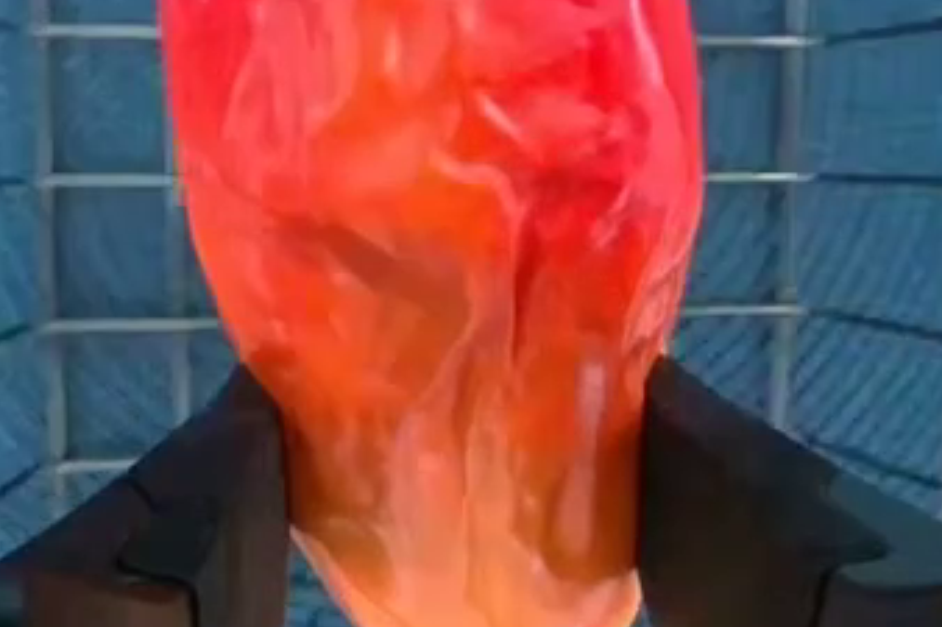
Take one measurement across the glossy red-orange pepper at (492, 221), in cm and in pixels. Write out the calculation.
Physical size ≈ 5.2 cm
Endpoints: (194, 237), (698, 210)
Size in pixels = sqrt((698 - 194)^2 + (237 - 210)^2) = 505 px
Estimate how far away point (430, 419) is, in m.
0.089
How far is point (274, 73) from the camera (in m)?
0.087
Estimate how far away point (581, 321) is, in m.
0.088
